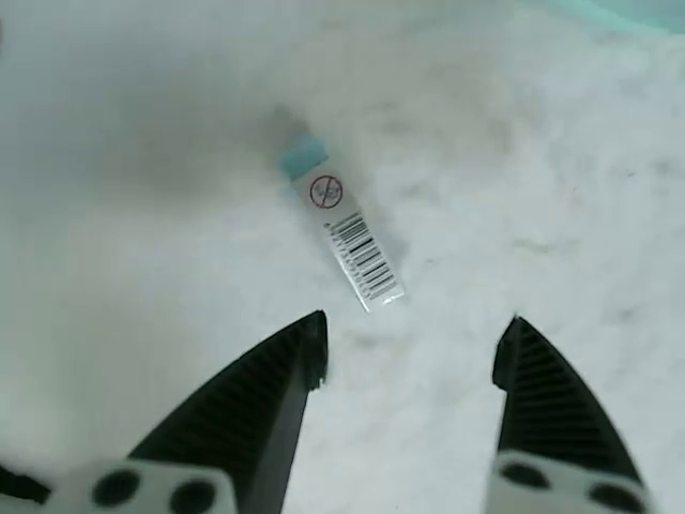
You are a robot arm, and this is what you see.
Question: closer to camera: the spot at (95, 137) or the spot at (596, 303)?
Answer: The spot at (95, 137)

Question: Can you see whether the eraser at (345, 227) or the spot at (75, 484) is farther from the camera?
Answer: The eraser at (345, 227)

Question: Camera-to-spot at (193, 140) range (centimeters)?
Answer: 16.2 cm

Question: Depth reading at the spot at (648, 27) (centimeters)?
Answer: 17.6 cm

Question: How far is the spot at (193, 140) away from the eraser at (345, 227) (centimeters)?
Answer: 5.9 cm

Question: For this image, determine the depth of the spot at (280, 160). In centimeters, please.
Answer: 16.7 cm

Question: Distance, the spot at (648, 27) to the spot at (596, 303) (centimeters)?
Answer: 10.6 cm

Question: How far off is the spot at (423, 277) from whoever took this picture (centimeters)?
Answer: 18.5 cm

